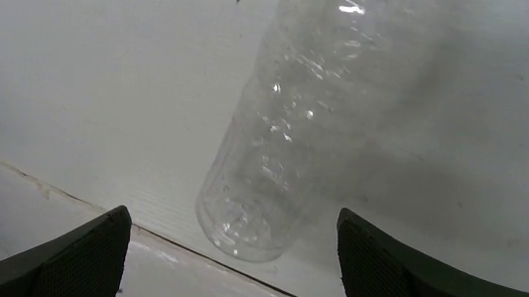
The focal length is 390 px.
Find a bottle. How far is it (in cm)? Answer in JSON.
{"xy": [355, 29], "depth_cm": 18.9}
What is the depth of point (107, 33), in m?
0.26
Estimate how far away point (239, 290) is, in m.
0.32
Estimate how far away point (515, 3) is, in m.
0.16
